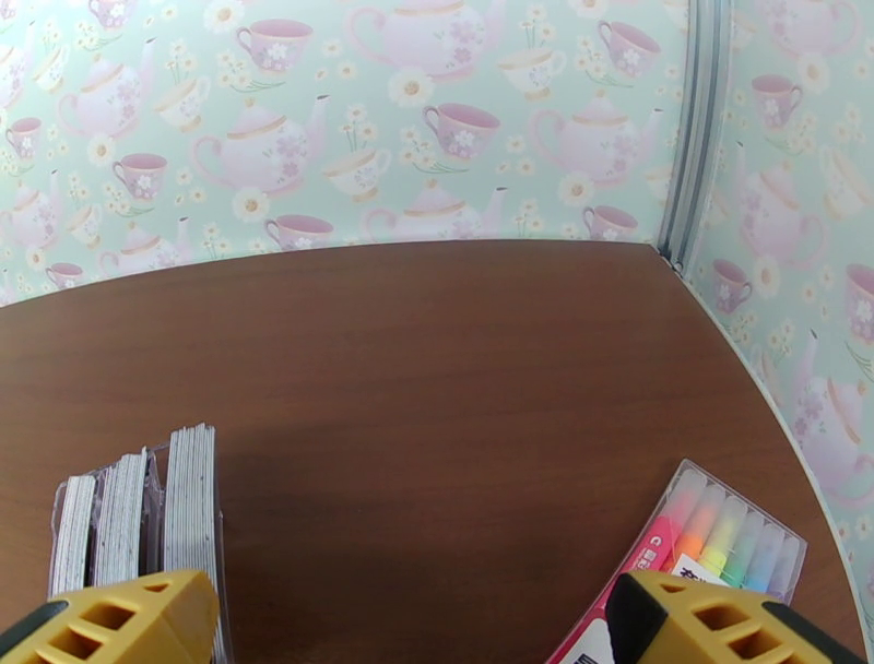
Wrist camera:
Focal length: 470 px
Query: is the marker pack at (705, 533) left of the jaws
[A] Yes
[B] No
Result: B
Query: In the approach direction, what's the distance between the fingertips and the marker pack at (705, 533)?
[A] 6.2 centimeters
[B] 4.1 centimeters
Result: A
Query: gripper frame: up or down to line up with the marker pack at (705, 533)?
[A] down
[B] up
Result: A
